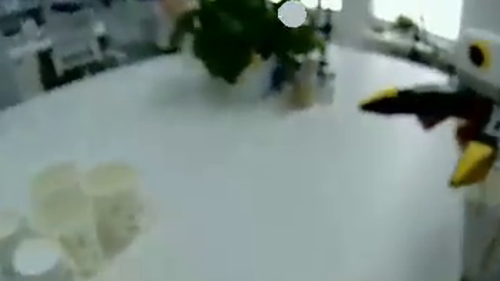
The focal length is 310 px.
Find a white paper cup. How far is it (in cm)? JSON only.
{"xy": [111, 184], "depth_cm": 32.8}
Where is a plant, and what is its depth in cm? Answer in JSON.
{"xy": [235, 26], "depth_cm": 61.2}
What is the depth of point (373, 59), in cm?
141.7
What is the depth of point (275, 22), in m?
0.641
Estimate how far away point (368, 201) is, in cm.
42.6
